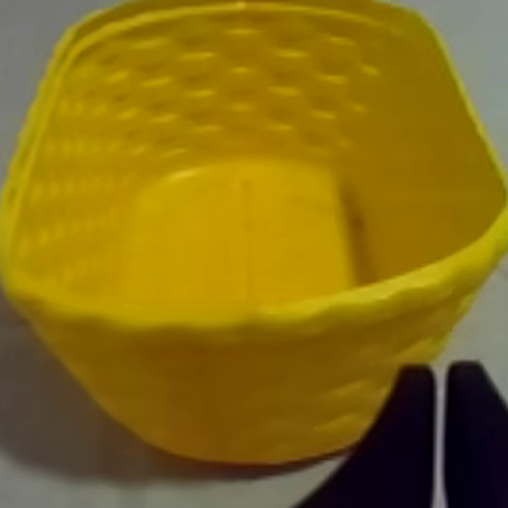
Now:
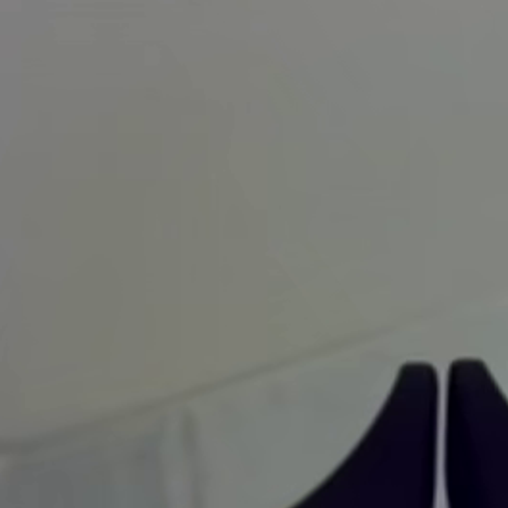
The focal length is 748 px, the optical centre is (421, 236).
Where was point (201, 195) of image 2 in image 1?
out of view
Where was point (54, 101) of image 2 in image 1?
out of view
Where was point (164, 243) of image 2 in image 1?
out of view
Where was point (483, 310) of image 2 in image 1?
out of view
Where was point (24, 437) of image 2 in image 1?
out of view
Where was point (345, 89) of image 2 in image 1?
out of view
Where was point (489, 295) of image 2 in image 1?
out of view
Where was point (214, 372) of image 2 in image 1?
out of view
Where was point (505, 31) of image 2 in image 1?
out of view
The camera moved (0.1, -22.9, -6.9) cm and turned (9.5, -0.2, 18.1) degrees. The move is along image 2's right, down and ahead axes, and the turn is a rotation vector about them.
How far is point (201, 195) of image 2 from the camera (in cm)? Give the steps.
Match in image 1: out of view, so can't triangulate
Estimated depth: about 65.0 cm
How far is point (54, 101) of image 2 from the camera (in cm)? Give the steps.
Match in image 1: out of view, so can't triangulate
Estimated depth: about 56.8 cm
